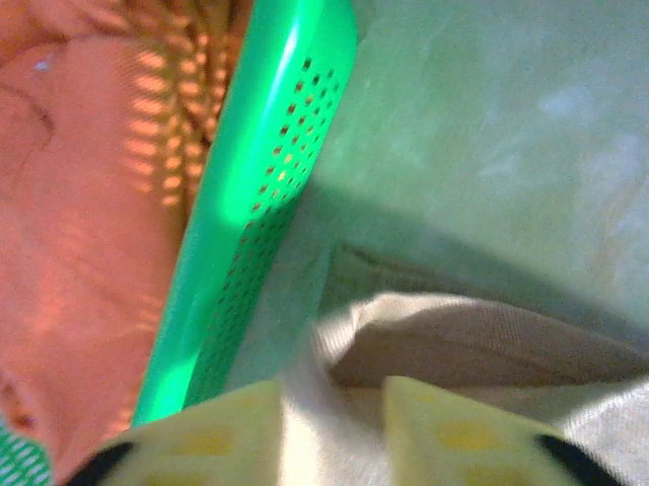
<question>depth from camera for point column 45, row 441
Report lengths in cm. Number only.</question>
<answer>21.5</answer>
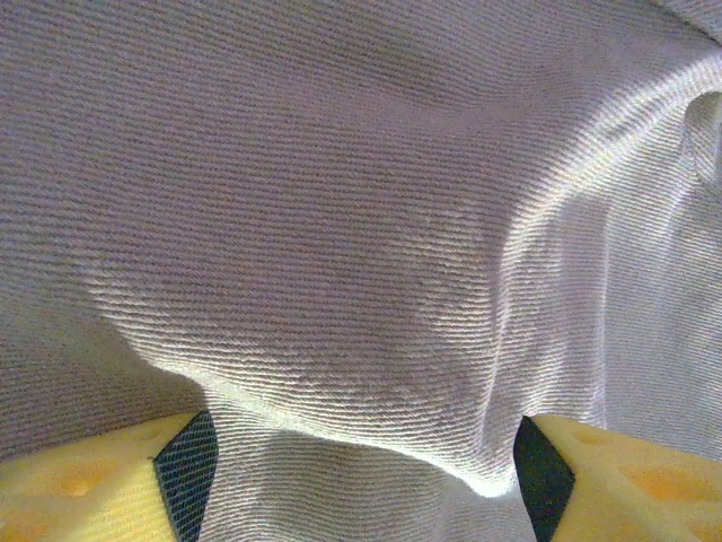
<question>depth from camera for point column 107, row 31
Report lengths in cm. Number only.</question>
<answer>7.7</answer>
